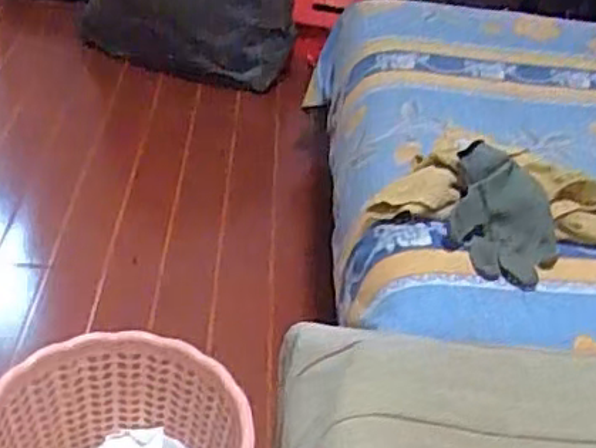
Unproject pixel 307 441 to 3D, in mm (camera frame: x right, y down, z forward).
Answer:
(8, 176, 651)

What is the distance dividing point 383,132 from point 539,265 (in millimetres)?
334

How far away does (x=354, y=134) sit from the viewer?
116.9cm

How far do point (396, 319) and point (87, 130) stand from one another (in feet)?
4.215

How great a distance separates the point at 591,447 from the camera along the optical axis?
655 millimetres

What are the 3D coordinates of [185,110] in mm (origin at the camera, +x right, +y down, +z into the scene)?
(-245, -248, 1756)

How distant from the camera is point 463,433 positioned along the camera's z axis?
0.649m

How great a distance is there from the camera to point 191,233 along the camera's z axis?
1736 mm

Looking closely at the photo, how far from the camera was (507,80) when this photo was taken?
1184 millimetres

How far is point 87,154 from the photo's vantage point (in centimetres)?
195.9

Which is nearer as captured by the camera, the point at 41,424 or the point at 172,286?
the point at 41,424

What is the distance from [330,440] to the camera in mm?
635

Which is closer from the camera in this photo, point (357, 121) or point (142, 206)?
point (357, 121)

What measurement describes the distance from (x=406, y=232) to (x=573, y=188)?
19.3cm

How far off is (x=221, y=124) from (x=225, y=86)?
82 millimetres

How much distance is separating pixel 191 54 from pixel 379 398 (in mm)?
1209

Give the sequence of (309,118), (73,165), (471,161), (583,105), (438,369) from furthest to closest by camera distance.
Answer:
1. (73,165)
2. (309,118)
3. (583,105)
4. (471,161)
5. (438,369)

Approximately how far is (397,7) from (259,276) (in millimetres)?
592

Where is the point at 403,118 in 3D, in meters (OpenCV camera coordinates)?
(0.145, -0.145, 1.114)

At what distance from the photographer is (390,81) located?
3.880 feet

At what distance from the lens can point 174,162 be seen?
1.745m

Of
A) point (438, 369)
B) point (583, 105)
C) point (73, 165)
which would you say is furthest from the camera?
point (73, 165)

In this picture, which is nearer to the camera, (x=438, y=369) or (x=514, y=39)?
(x=438, y=369)
